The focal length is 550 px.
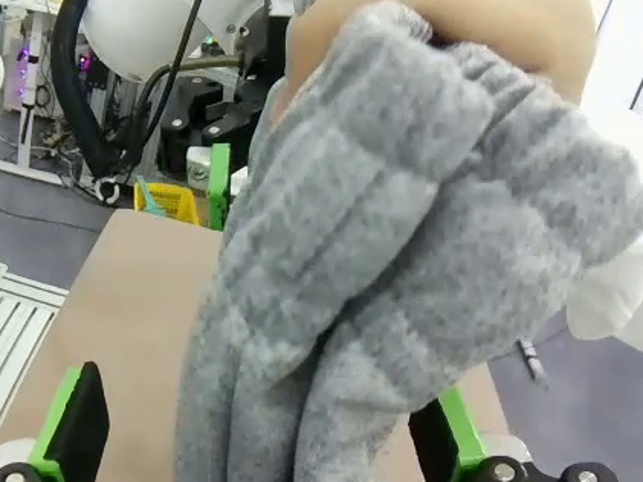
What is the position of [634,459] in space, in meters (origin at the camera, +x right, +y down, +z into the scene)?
(1.330, 0.915, 1.942)

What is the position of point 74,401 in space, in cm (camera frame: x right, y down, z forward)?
(-5.8, 3.9, 11.8)

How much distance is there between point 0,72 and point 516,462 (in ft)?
2.340

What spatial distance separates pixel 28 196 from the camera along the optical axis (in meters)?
2.209

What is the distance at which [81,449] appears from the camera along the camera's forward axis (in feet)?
0.377

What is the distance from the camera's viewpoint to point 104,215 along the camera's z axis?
229.2cm

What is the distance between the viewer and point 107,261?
2.325 ft

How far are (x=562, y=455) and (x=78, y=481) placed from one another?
7.085 feet

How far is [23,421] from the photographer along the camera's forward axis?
0.458m

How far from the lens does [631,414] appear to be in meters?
2.212

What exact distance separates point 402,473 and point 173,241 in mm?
463

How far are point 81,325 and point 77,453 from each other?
534 millimetres

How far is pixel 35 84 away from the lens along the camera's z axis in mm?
2220

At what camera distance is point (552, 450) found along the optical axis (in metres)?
1.885

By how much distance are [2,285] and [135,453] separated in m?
0.453

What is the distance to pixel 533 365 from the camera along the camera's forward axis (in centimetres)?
230.0

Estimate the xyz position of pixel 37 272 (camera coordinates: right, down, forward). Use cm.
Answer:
(-104.4, 12.2, 185.6)

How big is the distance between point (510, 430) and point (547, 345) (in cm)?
70.7
